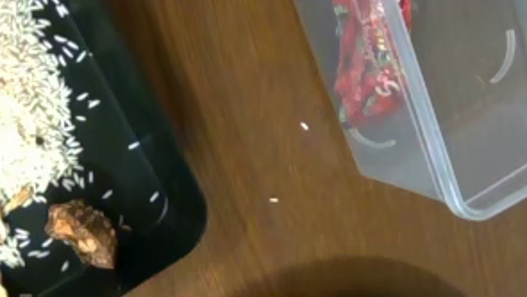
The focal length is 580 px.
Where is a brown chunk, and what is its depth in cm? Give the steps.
Position in the image: (81, 228)
Edges: (52, 206), (115, 253)
Size in pixels = √((115 - 52)² + (253 - 206)²) = 79 px
Physical size ≈ 4.2 cm
Depth = focal length × physical size / size in pixels = 580 × 4.2 / 79 = 30.8 cm
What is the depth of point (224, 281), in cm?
36.2
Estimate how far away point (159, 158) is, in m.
0.320
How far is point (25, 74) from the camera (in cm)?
29.4
